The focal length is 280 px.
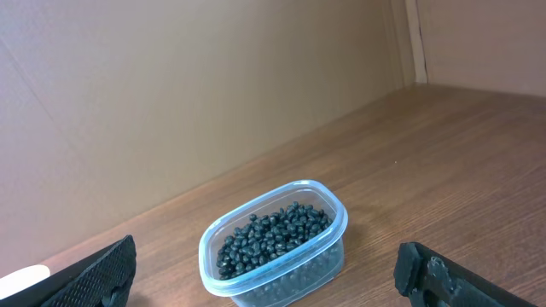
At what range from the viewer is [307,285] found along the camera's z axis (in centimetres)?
28.1

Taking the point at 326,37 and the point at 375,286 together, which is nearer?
the point at 375,286

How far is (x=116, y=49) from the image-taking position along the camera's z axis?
1.673ft

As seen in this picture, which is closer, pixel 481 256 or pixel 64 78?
pixel 481 256

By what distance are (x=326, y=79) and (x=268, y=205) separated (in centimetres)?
39.0

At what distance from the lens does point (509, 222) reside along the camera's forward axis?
27.8cm

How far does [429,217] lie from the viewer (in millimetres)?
318

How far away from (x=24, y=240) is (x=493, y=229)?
31.90 inches

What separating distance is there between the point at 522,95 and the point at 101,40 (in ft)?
2.448

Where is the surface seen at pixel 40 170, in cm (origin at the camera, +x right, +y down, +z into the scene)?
(-45.5, 3.4, 54.3)

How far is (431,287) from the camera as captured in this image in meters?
0.078

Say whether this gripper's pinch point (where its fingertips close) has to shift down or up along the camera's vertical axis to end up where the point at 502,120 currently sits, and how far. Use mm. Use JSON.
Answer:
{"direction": "up", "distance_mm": 86}

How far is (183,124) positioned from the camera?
1.914ft

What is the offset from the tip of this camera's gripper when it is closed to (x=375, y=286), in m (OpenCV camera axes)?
(0.105, 0.097, 0.176)

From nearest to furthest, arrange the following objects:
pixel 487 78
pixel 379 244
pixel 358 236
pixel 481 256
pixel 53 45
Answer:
pixel 481 256, pixel 379 244, pixel 358 236, pixel 53 45, pixel 487 78

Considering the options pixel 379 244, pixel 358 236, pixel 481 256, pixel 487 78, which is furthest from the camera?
pixel 487 78

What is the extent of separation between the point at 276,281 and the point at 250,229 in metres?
0.076

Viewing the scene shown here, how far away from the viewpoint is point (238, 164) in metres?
0.644

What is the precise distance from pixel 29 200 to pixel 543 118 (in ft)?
2.984

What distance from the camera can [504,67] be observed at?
0.488 metres

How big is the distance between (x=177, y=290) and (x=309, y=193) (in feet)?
0.726

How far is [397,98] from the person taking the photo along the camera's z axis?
0.648 metres

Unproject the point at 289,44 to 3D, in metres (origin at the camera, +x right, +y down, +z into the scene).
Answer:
(0.042, -0.230, 0.586)

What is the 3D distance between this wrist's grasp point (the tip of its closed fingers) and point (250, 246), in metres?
0.222

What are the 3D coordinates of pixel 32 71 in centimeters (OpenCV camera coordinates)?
(-42.4, -14.7, 49.0)

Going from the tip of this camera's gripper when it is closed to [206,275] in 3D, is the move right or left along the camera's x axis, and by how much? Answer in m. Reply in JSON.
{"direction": "left", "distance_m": 0.061}

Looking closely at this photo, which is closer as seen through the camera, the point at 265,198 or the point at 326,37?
the point at 265,198
